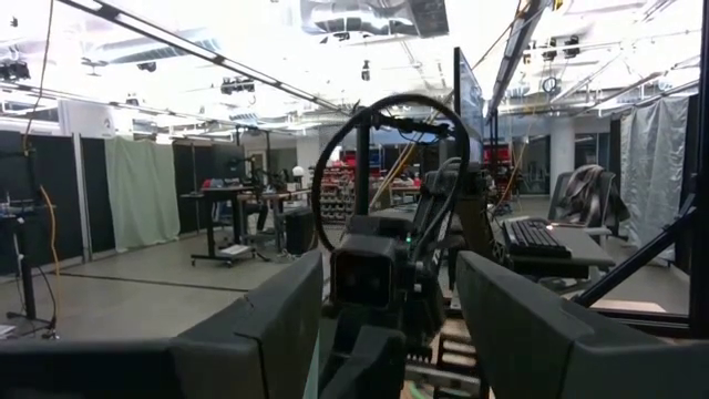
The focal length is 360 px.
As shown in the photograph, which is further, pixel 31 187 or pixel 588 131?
pixel 588 131

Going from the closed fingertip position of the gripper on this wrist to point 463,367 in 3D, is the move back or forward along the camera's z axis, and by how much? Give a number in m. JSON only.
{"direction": "forward", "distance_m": 0.120}

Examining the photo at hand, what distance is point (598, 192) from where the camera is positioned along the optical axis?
2306 mm

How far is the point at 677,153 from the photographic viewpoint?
3.490 metres

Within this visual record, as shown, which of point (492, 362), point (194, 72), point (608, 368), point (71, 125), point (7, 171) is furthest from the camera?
point (194, 72)

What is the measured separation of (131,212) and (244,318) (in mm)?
5549

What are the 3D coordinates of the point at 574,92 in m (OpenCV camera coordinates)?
(2.850, -1.450, 4.671)

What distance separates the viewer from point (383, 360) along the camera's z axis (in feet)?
0.681

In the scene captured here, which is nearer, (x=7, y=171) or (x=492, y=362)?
(x=492, y=362)

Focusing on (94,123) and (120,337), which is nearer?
(120,337)

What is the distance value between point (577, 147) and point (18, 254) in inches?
229.29

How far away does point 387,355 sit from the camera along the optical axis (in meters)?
0.210

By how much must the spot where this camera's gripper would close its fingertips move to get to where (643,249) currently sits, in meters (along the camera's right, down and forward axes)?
(0.533, 0.071, 0.565)

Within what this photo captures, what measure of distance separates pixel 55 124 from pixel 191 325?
11.730 feet

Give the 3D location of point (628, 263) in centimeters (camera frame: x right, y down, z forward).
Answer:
(51.8, 11.6, 67.8)

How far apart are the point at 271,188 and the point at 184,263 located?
4.779ft

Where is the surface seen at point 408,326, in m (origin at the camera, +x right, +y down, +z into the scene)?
(0.034, 0.084, 0.242)

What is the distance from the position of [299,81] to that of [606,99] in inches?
163.29

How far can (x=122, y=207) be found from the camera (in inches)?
182.92

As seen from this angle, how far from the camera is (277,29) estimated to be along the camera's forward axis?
3889 millimetres

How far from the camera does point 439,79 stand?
16.473 feet

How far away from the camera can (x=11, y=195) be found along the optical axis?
233.6 cm

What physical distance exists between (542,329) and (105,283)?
14.485 ft

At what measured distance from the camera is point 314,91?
5.272 metres

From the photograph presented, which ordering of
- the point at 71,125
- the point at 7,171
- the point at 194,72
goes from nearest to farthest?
the point at 7,171 → the point at 71,125 → the point at 194,72

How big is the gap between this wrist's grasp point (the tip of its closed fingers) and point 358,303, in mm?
132

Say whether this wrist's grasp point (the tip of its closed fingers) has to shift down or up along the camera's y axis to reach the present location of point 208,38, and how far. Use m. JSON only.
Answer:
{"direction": "up", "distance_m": 1.834}
